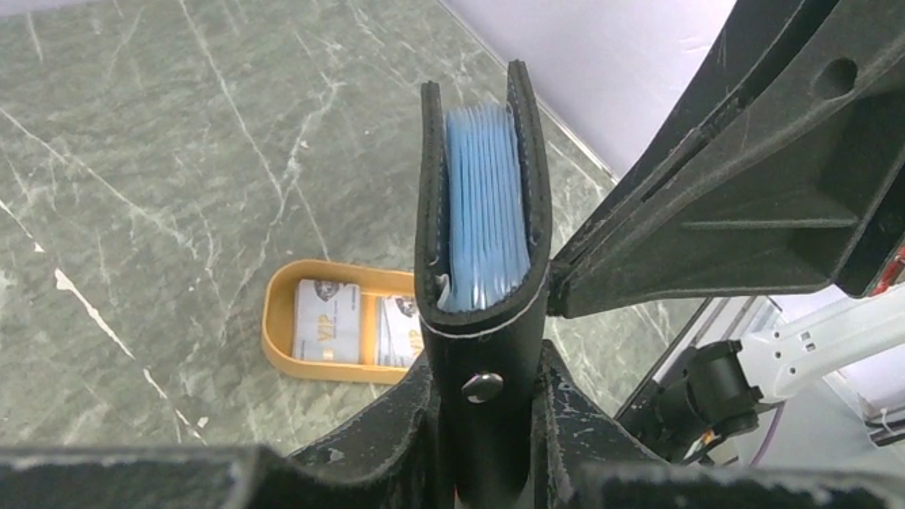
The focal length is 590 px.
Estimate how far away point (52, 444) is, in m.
0.420
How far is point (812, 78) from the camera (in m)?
0.126
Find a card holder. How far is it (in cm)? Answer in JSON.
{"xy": [483, 338], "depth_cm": 8.5}
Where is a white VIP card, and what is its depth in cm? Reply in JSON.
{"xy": [327, 308], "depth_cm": 54.0}
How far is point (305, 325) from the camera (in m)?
0.525
